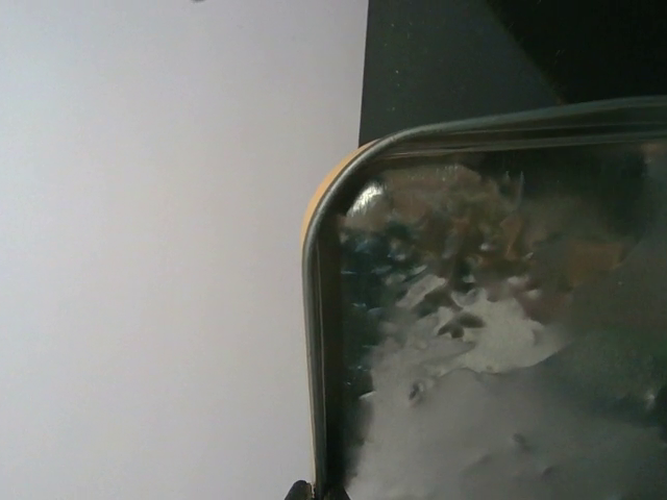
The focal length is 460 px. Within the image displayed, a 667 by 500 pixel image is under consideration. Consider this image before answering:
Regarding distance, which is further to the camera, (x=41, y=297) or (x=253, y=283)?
(x=253, y=283)

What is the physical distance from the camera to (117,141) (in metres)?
0.553

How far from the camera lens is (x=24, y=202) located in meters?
0.511

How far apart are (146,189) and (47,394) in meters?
0.276

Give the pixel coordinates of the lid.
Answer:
(540,345)

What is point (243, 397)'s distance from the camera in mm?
648

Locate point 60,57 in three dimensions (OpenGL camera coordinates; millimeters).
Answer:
(-321, 226, -520)

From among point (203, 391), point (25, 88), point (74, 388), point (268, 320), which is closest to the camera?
point (25, 88)

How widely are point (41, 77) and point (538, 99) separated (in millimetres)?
536

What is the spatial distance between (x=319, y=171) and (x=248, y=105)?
5.47 inches

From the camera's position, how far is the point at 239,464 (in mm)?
650

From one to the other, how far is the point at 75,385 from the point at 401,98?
1.803 ft

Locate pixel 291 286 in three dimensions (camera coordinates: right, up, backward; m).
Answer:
(-0.064, -0.055, -0.674)

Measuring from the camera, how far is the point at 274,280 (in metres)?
0.661

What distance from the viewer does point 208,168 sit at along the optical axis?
1.995 ft

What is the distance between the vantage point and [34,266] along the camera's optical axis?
51.9 centimetres

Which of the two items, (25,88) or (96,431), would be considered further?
(96,431)

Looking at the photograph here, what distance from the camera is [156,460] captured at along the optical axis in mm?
595
